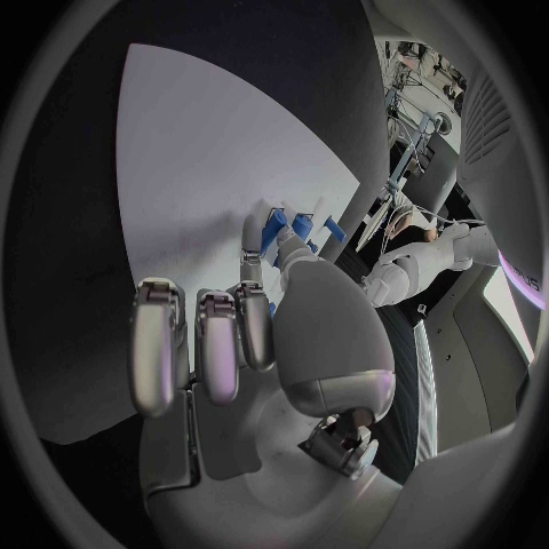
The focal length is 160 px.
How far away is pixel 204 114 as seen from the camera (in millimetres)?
63

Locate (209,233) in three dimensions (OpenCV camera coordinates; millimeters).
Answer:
(-50, -26, 119)

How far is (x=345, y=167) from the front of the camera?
8.17 inches

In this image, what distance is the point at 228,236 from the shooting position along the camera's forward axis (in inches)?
5.39

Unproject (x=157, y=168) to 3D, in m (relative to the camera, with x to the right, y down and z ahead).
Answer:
(-0.062, -0.046, 0.063)

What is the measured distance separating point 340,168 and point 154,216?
0.237m

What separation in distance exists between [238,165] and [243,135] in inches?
0.70

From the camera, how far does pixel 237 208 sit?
12.4 centimetres

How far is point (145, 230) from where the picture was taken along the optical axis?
0.077 meters

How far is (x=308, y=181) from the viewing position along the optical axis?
0.546 feet

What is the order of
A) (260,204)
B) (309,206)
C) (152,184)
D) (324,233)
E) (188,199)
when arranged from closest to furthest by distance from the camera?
(152,184)
(188,199)
(260,204)
(309,206)
(324,233)

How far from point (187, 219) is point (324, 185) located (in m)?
0.184

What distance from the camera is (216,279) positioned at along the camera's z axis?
164 millimetres

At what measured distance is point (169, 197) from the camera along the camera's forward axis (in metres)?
0.078

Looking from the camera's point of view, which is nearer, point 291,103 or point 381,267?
point 291,103

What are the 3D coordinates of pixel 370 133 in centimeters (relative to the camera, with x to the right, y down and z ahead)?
(17.6, -19.9, 19.2)

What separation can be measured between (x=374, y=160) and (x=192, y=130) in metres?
0.403

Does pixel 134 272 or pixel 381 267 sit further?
pixel 381 267

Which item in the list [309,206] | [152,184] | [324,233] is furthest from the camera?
[324,233]

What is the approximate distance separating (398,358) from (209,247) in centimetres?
225.2

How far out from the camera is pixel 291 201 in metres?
0.170

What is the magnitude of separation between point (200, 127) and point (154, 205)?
0.046m

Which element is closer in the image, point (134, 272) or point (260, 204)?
point (134, 272)
